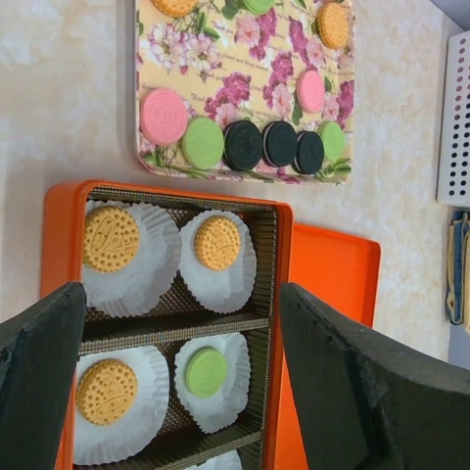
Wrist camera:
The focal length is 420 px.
Query: Which side border of the image, left or right, has less space between it and the paper cup located at column 111, row 443?
Result: left
Query: In a mirror-image copy of the picture, is the paper cup located at column 111, row 443 farther left than the black cookie located at column 244, row 137?
Result: no
Query: From the camera's view, to sweep the black cookie located at column 244, row 137 away from the gripper, do you sweep to the left?
Result: no
Query: If the image is read out row by row starting from the top, is the paper cup located at column 111, row 443 reached after the pink cookie located at column 163, row 103?
Result: yes
